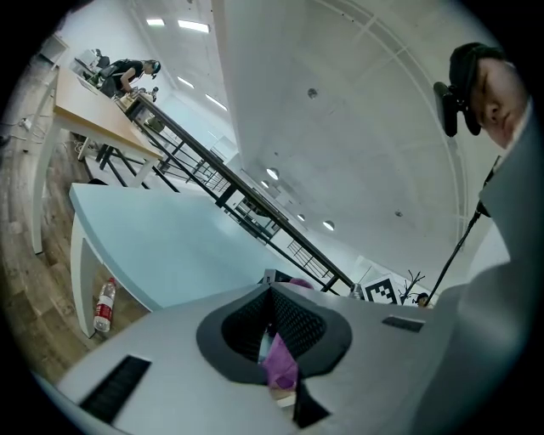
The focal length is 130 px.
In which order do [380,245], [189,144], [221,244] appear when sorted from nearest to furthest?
[221,244]
[189,144]
[380,245]

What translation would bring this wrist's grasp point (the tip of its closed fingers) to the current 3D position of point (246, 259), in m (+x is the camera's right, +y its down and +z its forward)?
(-0.114, 0.127, 0.410)

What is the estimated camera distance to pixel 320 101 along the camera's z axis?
212.6 cm

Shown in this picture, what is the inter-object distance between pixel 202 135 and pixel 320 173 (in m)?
5.01

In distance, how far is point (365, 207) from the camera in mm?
3726

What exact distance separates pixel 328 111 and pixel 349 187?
231.6 centimetres

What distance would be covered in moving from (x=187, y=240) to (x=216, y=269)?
0.11 m

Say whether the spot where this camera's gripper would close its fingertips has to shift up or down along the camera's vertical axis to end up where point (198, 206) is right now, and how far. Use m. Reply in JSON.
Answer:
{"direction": "up", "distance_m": 0.108}

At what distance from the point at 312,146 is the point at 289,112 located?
115.2 cm

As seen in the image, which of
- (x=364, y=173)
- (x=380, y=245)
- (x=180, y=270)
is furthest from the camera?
(x=380, y=245)

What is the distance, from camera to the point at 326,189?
14.780 ft

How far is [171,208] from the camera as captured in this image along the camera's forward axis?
354 millimetres

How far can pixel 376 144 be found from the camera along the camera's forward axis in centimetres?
207.8

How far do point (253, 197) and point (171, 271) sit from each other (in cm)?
86.5

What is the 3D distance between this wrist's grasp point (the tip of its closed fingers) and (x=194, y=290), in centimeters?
19.2

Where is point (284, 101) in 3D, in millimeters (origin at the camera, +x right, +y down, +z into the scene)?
(306, -2917, 2580)

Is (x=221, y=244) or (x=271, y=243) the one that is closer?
(x=221, y=244)

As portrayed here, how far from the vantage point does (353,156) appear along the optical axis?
2.77 m

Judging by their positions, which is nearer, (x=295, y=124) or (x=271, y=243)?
(x=271, y=243)

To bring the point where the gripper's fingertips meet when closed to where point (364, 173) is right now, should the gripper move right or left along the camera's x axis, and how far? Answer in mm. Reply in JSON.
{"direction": "right", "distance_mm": 2454}

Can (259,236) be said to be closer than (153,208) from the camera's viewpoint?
No

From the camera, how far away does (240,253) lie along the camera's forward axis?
521 mm

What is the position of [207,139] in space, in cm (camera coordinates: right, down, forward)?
(-274.2, -329.7, 465.1)

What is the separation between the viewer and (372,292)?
0.18m

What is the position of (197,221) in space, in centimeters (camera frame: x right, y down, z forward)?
(-28.6, 1.7, 45.1)

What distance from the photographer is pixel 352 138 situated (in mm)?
2394

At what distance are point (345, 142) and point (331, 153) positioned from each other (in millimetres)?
559
